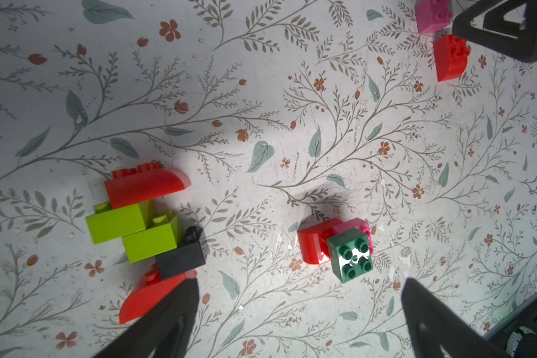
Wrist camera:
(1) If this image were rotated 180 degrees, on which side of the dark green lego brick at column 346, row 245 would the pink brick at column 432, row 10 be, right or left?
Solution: Left.
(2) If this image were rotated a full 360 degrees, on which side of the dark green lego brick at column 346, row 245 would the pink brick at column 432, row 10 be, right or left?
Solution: Right.
